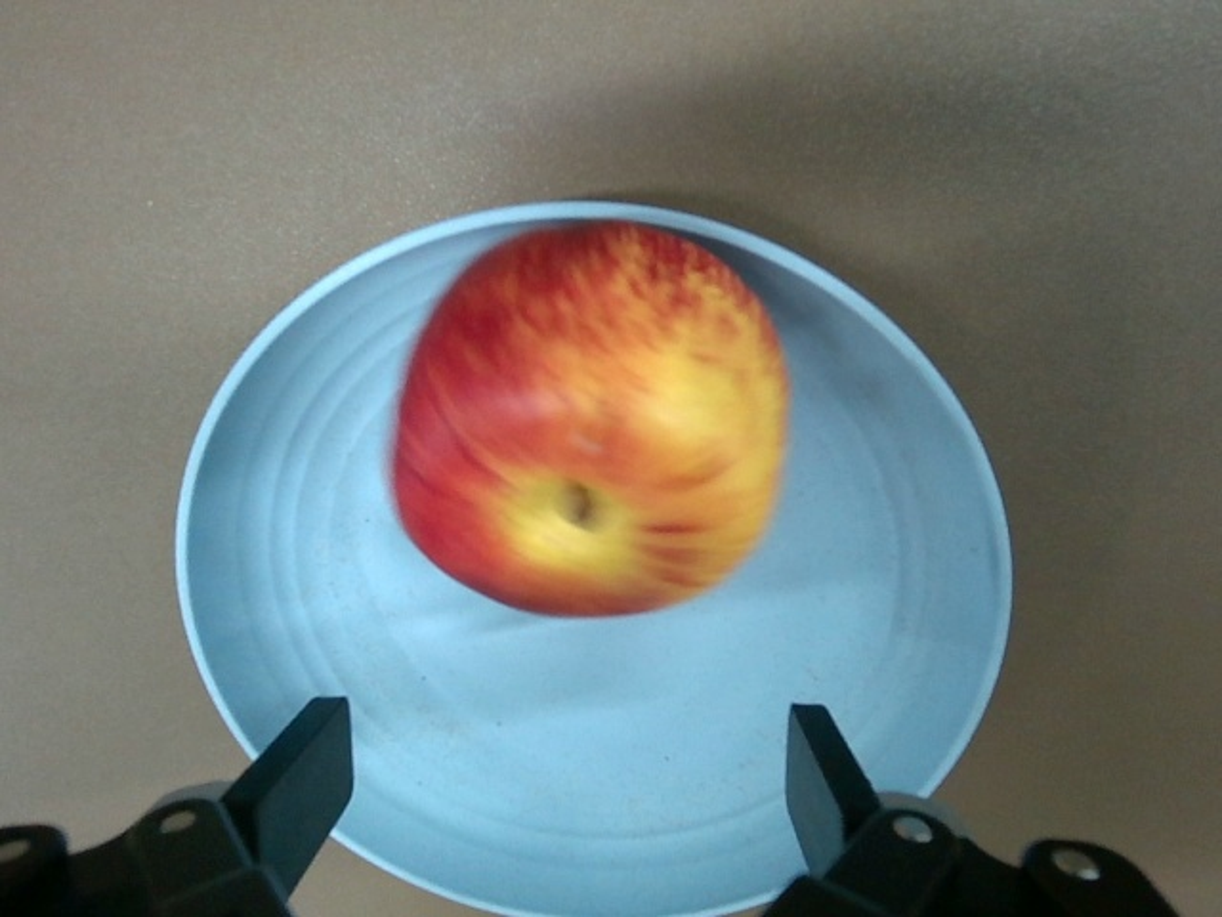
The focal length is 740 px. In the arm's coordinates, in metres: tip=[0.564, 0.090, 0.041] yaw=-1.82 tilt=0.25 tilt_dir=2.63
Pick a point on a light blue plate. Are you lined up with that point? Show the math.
Light blue plate: pixel (587, 768)
Where the gripper would land: (589, 642)
Gap right in the image ≈ -0.002 m
Gap up in the image ≈ -0.043 m
Image right, in the arm's axes = (cos(yaw), sin(yaw)) = (cos(-1.82), sin(-1.82)) = (-0.247, -0.969)
Image up, in the arm's axes = (-sin(yaw), cos(yaw)) = (0.969, -0.247)
Move = gap right × image right + gap up × image up = -0.002 × (-0.247, -0.969) + (-0.043) × (0.969, -0.247) = (-0.041, 0.013) m
Goal = tip + move = (0.564, 0.090) + (-0.041, 0.013) = (0.523, 0.103) m
Distance to move = √((-0.041)² + 0.013²) = 0.043 m
Lined up (within 0.02 m)? 0.043 ≥ 0.02, so no
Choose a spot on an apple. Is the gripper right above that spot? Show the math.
Apple: pixel (592, 428)
Where the gripper would land: (589, 642)
Gap right in the image ≈ 0.010 m
Gap up in the image ≈ 0.081 m
Image right, in the arm's axes = (cos(yaw), sin(yaw)) = (cos(-1.82), sin(-1.82)) = (-0.247, -0.969)
Image up, in the arm's axes = (-sin(yaw), cos(yaw)) = (0.969, -0.247)
Move = gap right × image right + gap up × image up = 0.010 × (-0.247, -0.969) + 0.081 × (0.969, -0.247) = (0.076, -0.030) m
Goal = tip + move = (0.564, 0.090) + (0.076, -0.030) = (0.640, 0.060) m
Distance to move = √(0.076² + (-0.030)²) = 0.082 m
Lined up (within 0.02 m)? 0.082 ≥ 0.02, so no
